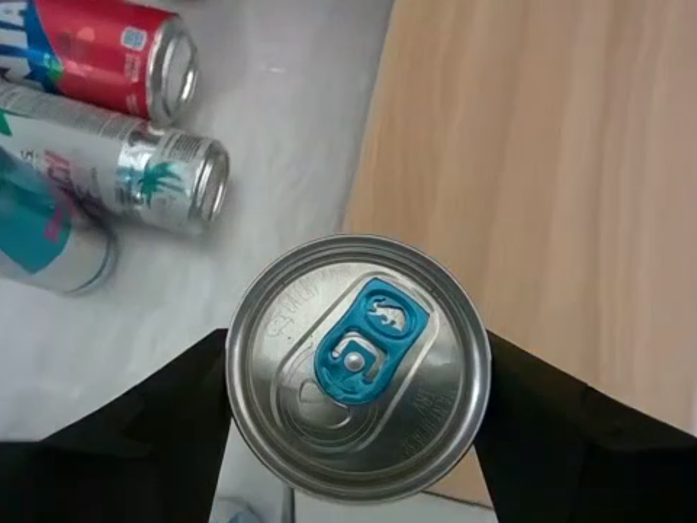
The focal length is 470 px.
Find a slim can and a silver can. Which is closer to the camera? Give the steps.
Slim can: at (99, 51), depth: about 25.6 cm
Silver can: at (360, 349), depth: about 9.0 cm
Compare the depths: 9.0 < 25.6
Answer: silver can
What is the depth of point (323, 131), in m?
0.313
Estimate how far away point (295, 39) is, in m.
0.324
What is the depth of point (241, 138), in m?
0.311
